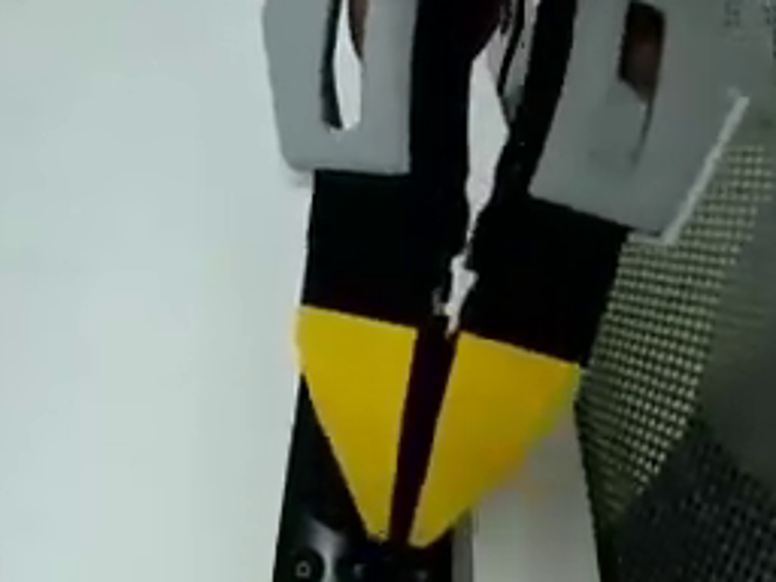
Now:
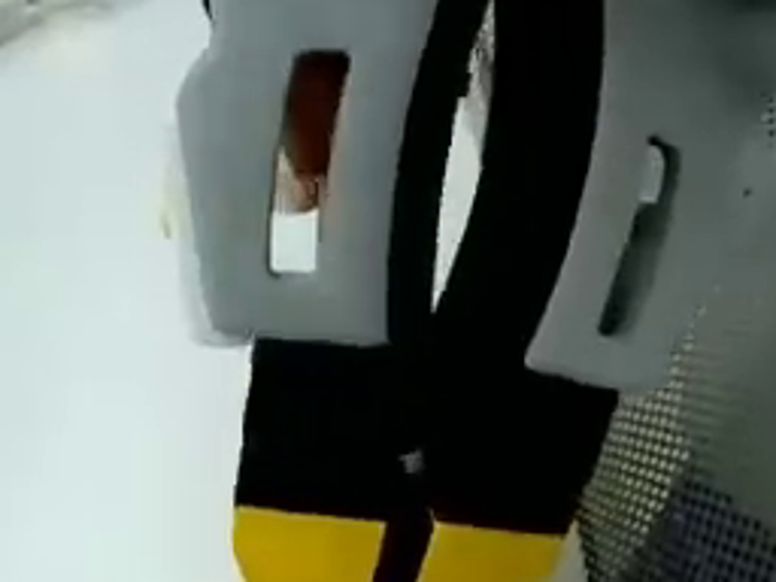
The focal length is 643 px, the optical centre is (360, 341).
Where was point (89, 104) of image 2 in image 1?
[92, 29]
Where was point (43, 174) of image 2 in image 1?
[46, 105]
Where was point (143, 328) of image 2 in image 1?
[156, 268]
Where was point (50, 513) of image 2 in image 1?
[64, 474]
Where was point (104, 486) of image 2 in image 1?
[120, 442]
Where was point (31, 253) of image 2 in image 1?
[35, 190]
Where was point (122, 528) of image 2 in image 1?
[141, 488]
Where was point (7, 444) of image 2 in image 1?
[17, 399]
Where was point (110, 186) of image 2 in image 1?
[116, 115]
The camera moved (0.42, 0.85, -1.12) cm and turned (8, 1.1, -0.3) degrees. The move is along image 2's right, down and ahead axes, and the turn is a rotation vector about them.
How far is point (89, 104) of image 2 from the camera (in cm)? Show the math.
In image 1: (92, 29)
Lens distortion: too large to triangulate
Depth by eye: about 37.4 cm
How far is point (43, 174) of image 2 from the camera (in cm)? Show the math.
In image 1: (46, 105)
Lens distortion: too large to triangulate
Depth by eye: about 30.6 cm
